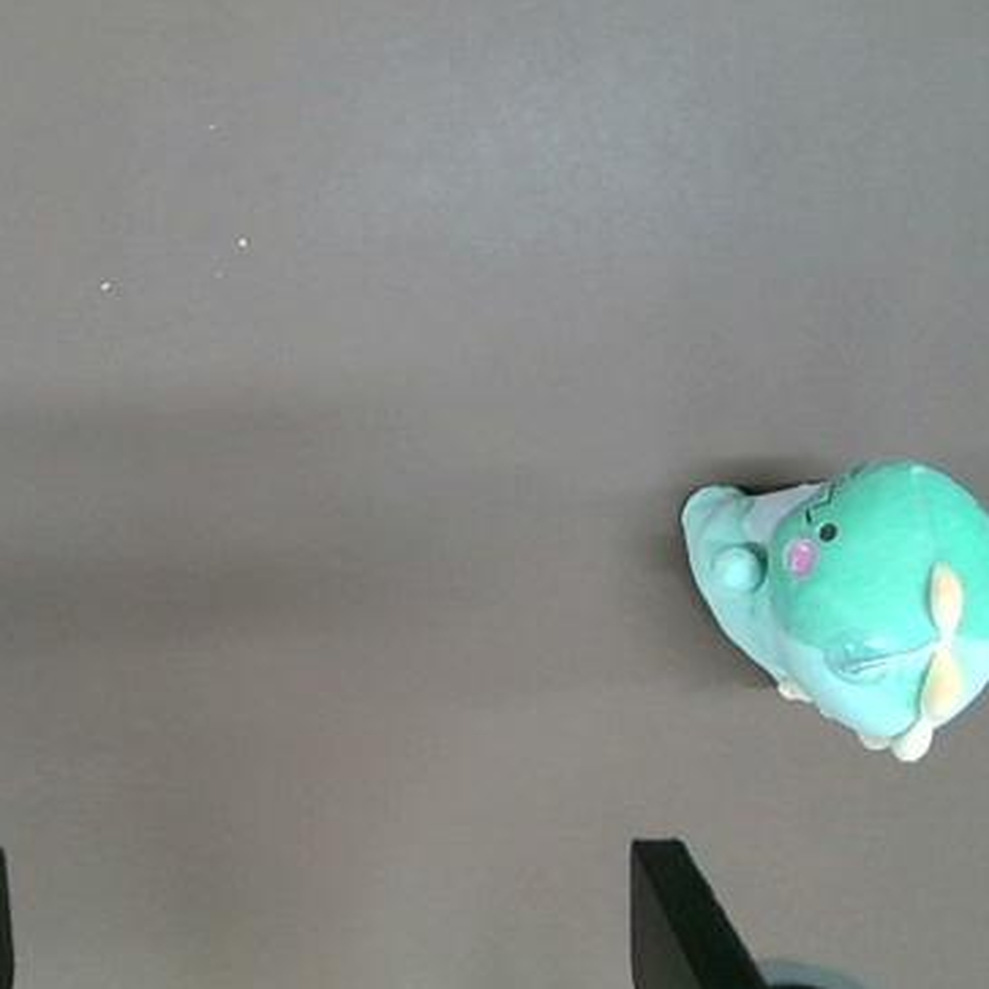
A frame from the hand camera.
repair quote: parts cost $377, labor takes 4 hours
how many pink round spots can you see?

one

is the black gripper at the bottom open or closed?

open

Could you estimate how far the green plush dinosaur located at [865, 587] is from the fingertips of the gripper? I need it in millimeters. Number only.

357

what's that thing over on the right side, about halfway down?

a green cartoon animal toy

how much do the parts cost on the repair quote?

the parts cost $377.

